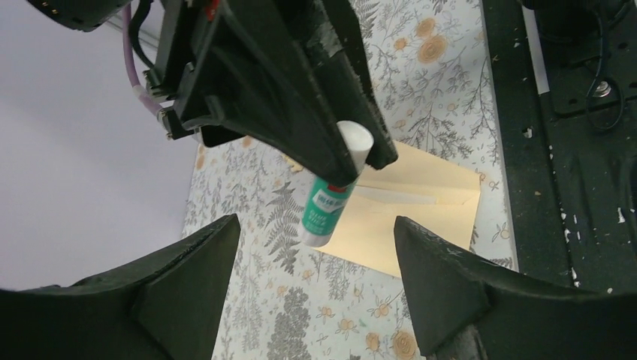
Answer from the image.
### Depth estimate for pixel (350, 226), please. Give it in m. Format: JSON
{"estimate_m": 0.436}

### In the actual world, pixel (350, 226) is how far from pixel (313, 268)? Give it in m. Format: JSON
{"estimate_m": 0.086}

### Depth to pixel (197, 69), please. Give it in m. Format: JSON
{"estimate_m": 0.145}

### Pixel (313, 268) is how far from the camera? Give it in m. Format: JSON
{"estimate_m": 0.462}

